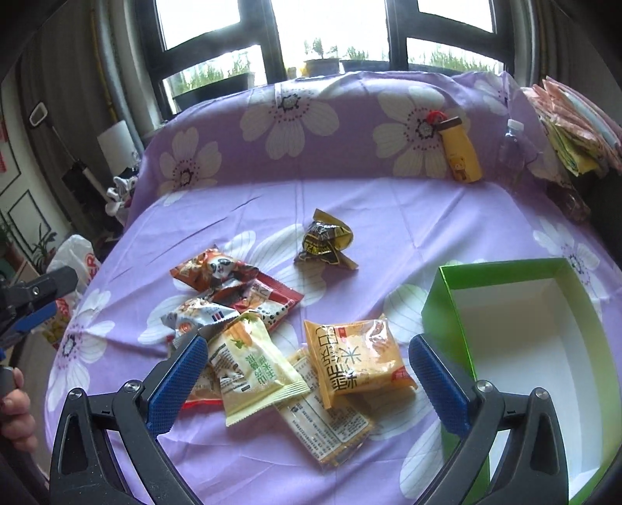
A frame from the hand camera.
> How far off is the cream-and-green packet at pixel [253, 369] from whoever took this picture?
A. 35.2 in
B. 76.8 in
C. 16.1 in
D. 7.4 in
D
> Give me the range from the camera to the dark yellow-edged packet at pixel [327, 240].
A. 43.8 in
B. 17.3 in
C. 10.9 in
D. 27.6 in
C
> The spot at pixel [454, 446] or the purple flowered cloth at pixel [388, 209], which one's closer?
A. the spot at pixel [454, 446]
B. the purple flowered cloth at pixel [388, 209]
A
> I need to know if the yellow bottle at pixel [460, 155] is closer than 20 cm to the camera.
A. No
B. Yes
A
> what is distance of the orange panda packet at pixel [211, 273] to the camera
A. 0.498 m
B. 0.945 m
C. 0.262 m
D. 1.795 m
C
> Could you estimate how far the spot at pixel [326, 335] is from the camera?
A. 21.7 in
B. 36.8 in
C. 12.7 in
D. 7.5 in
D
